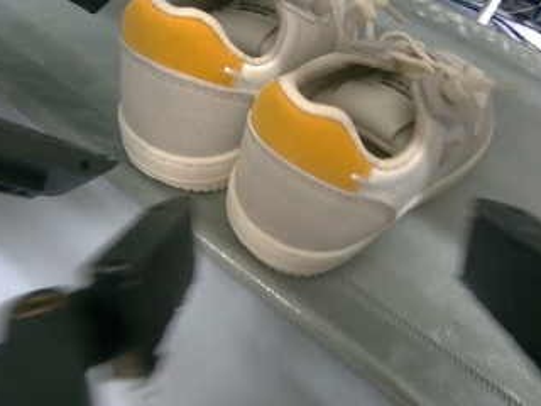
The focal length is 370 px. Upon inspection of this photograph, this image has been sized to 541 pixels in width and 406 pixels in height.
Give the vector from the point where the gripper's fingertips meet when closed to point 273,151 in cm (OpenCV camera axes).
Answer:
(-1.5, -2.2, 0.0)

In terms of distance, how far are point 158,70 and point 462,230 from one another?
14.8 centimetres

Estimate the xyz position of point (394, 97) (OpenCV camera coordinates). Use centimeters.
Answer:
(4.3, -3.6, 12.3)

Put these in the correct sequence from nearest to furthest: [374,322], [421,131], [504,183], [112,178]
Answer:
[421,131]
[374,322]
[112,178]
[504,183]

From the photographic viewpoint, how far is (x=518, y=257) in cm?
6.9

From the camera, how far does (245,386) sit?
124 mm

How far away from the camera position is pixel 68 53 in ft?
0.648

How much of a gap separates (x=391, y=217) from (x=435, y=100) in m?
0.040

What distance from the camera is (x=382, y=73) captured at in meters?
0.127

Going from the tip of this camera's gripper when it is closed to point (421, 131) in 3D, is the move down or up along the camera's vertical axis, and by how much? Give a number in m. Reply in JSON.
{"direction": "up", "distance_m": 0.029}

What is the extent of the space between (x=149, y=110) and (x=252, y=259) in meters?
0.066

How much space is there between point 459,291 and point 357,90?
0.313ft

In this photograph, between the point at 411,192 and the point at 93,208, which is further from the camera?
the point at 93,208

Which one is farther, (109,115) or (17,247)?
(109,115)

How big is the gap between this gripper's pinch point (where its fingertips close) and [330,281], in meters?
0.043

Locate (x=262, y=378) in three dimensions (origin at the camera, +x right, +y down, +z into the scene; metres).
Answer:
(-0.002, 0.060, 0.126)

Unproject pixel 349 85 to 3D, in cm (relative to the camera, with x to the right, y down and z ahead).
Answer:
(2.8, -4.2, 13.0)

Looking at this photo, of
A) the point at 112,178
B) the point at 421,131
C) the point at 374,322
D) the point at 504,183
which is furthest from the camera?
the point at 504,183

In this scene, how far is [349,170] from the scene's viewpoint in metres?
0.104

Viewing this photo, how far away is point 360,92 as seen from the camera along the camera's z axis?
0.417 ft

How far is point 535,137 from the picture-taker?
0.705ft

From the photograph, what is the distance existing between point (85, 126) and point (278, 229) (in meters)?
0.108

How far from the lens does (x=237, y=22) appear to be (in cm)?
14.5

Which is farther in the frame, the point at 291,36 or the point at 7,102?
the point at 7,102

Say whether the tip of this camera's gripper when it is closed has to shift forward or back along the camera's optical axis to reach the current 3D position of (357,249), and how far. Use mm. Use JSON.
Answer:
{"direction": "forward", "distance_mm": 21}

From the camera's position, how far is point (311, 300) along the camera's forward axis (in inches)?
5.39

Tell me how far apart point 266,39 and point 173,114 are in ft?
0.152
